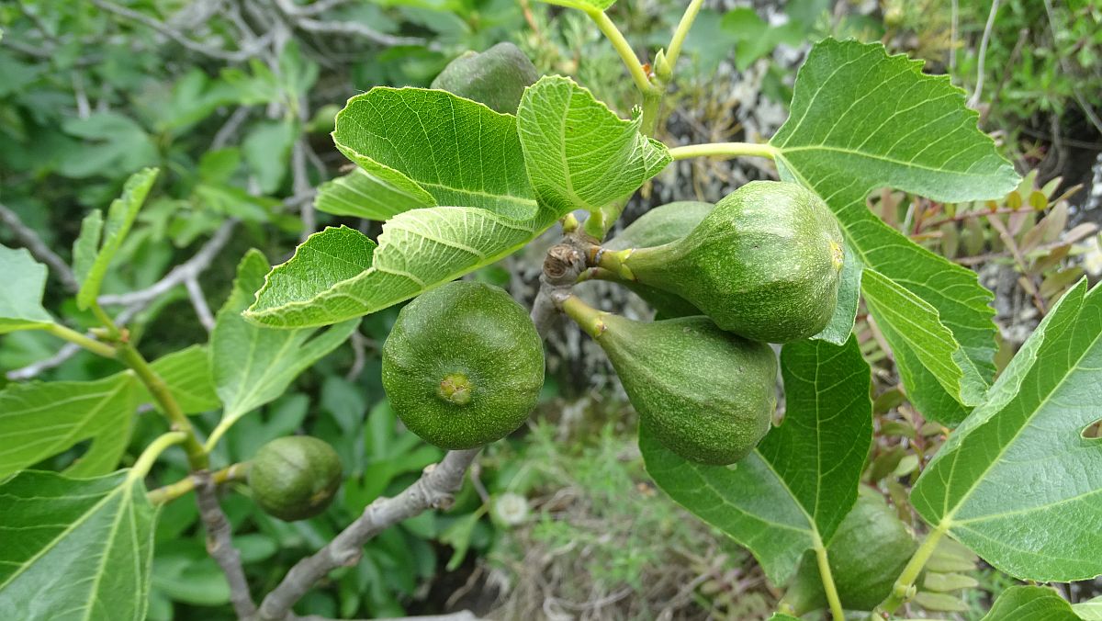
Question: depth from camera for the lobed leaf near column 916, row 155
Roughly is fine. Tell me briefly.
Answer: Looks like 22 cm.

Question: how far is point column 1044, row 132 from the plant stem near column 164, row 402 in real life
Roughly is fine. Tell me briefly.
Answer: 39 cm

Question: Give me the range from the camera to point column 753, row 372. Roughly is fine. Tell me briefly.
Answer: It's about 19 cm away.

Question: Distance of point column 1044, row 132 from the lens? Roughly is fine. Tell me briefly.
Answer: Roughly 39 cm from the viewpoint.

Question: Roughly how much farther back than point column 1101, row 391 is the plant stem near column 164, row 402? Roughly is fine. Tell me briefly.
Answer: It's 8 cm deeper.

Question: Please tell me the depth of point column 637, row 371 as seen from the camera. Roughly is fine. Tell me briefly.
Answer: Somewhere near 20 cm.

Question: camera to the green fig near column 751, row 263 distance pls
Roughly is fine. Tell me briefly.
Answer: Roughly 17 cm.

Question: What's the camera depth reading for the cluster of figs? Roughly is fine. Tell me briefly.
Answer: The cluster of figs sits about 19 cm away.

